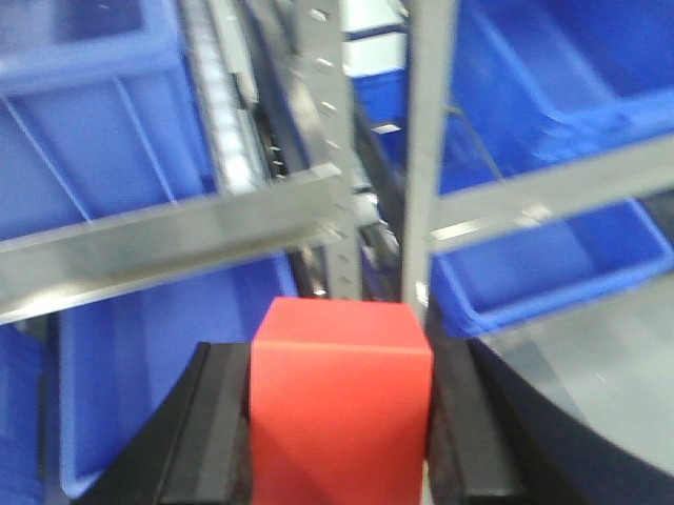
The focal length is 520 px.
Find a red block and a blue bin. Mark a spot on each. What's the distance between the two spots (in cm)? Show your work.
Red block: at (340, 368), depth: about 9.3 cm
Blue bin: at (101, 136), depth: about 39.7 cm
Difference in the image plane: about 20.6 cm
Depth difference = 39.7 - 9.3 = 30.4 cm
Distance = sqrt(difference in the image plane^2 + depth difference^2) = sqrt(20.6^2 + 30.4^2) = 36.7 cm
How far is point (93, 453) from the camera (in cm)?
77.9
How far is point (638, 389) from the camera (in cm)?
122.4
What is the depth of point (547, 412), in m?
0.080
